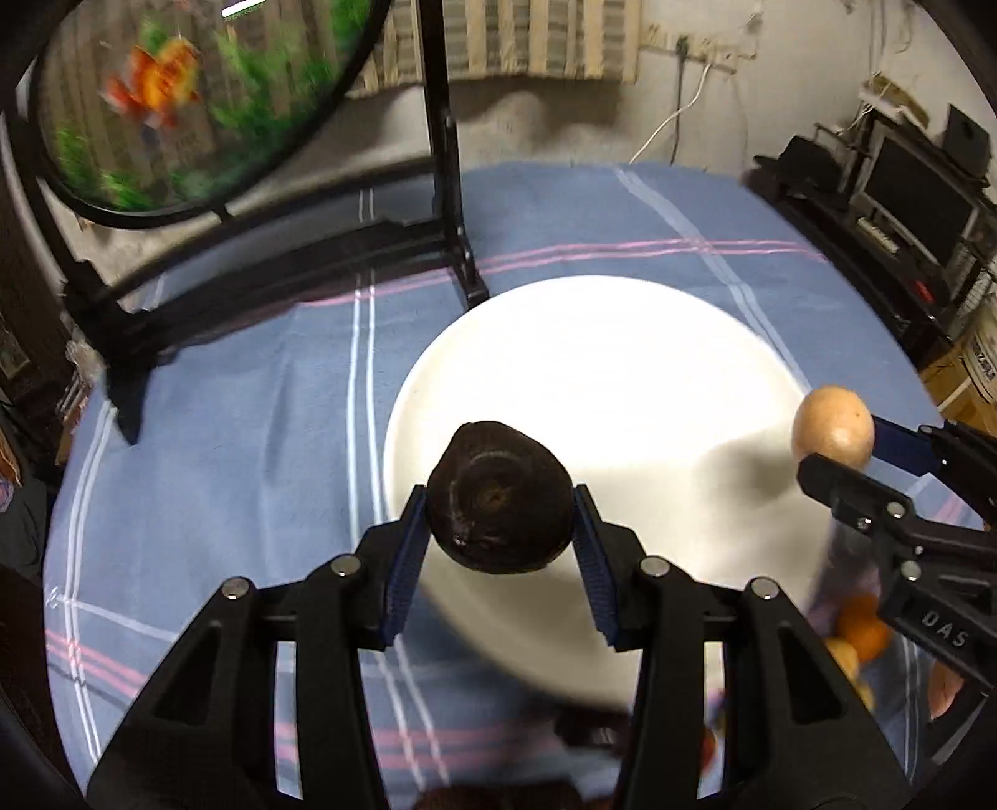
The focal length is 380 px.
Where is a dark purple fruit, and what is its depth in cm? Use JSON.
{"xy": [500, 496], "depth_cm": 10.5}
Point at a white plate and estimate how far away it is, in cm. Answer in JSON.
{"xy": [662, 406], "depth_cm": 22.2}
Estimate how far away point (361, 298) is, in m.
0.302
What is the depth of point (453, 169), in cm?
23.7
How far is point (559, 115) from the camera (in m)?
0.738
